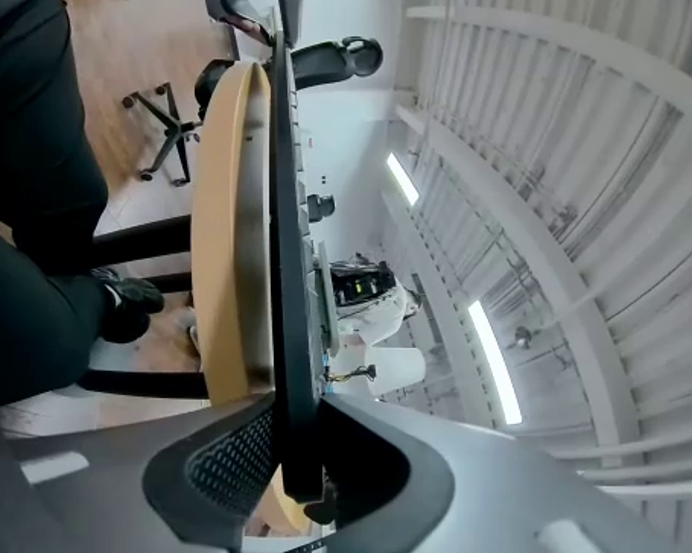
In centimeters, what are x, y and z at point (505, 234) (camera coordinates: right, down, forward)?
(181.2, -47.1, 238.9)

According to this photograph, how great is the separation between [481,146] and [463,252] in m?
1.416

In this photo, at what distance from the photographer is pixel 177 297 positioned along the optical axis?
109.9 centimetres

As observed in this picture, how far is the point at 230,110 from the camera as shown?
0.439 feet

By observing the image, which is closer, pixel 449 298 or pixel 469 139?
pixel 469 139

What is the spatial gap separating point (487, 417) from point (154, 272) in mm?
3846

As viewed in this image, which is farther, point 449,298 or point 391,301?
point 449,298

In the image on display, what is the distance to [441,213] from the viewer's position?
3507mm

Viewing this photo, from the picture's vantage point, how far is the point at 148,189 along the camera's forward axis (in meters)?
0.888

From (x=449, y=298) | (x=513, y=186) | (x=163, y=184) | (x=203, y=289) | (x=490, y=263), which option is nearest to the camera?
(x=203, y=289)

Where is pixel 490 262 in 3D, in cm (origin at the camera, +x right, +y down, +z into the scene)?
(178.9, -18.2, 268.0)

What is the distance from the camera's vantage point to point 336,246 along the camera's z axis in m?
5.778

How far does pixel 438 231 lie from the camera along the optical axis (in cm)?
367.9

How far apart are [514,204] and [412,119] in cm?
216.0

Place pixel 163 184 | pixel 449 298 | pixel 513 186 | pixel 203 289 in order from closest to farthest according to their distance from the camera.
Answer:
pixel 203 289 < pixel 163 184 < pixel 513 186 < pixel 449 298

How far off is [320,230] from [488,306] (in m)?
3.898

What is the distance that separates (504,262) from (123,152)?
3353mm

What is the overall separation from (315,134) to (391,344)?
4161mm

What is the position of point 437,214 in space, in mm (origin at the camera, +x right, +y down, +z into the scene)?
(1494, -994, 3644)

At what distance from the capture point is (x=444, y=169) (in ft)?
10.568

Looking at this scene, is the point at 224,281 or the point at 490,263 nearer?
the point at 224,281

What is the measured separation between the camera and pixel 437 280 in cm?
372.1

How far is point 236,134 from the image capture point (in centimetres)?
13.6
